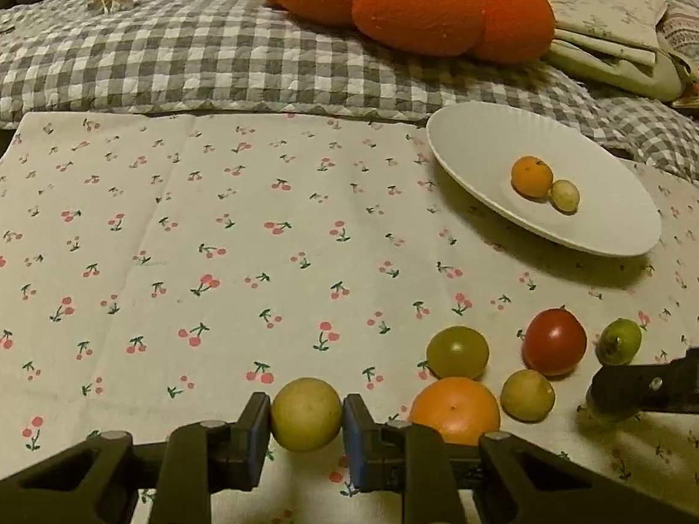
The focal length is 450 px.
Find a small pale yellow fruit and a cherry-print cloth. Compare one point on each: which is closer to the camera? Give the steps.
Small pale yellow fruit: pixel (307, 411), depth ≈ 14.0 cm
Cherry-print cloth: pixel (136, 275), depth ≈ 26.1 cm
Depths: 14.0 < 26.1
Closer: small pale yellow fruit
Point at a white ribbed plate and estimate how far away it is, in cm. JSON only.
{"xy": [476, 141], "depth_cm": 36.2}
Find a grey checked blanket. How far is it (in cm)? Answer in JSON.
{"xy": [199, 42], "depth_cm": 38.6}
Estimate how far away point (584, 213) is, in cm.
33.1
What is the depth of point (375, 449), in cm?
10.9
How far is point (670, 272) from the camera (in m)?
0.302
